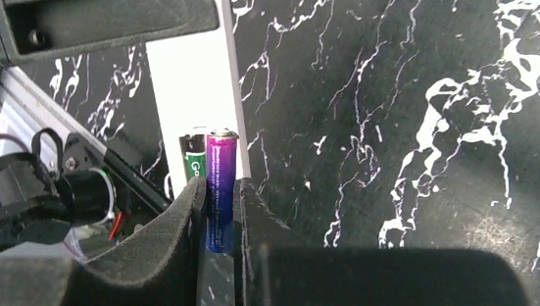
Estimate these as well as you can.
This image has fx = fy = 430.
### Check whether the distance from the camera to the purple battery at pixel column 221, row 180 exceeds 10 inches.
no

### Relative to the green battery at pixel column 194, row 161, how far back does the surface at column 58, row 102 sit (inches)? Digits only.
14

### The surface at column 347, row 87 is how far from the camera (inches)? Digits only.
13

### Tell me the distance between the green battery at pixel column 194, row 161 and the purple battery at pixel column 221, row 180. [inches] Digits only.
2

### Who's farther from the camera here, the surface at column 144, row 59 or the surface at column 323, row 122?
surface at column 144, row 59

